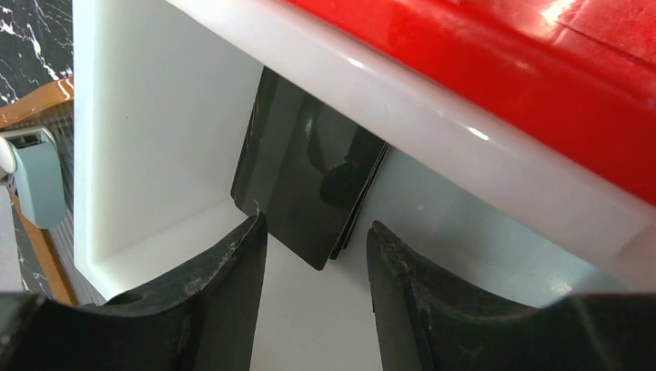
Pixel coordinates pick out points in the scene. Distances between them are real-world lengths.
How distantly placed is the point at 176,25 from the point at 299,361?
0.372ft

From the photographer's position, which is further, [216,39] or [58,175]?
[58,175]

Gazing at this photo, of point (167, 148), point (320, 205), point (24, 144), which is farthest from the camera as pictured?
point (24, 144)

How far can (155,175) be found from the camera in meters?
0.14

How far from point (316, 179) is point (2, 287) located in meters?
0.49

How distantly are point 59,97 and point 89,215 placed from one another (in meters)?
0.10

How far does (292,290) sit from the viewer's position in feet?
0.52

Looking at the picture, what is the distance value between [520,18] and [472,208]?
62mm

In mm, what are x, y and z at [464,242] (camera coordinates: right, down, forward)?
(49, 21, 143)

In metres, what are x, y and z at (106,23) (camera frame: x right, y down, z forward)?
(-0.053, -0.039, 0.092)

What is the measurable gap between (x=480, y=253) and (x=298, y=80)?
10.5 cm

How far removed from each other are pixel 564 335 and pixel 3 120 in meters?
0.29

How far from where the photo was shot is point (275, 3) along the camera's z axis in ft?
0.21

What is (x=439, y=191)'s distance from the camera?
0.466ft

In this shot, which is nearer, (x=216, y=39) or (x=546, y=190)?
(x=546, y=190)

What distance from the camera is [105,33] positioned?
9.3cm

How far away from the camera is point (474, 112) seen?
5.4 centimetres

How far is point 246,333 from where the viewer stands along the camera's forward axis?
0.11 meters

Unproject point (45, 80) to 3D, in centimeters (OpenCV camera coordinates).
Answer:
(-20.2, -7.5, 27.3)

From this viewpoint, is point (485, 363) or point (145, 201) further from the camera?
point (145, 201)

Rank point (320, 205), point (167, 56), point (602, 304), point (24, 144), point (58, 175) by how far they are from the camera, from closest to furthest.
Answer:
point (602, 304) → point (167, 56) → point (320, 205) → point (24, 144) → point (58, 175)

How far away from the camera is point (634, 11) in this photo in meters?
0.10

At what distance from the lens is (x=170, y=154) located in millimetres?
137
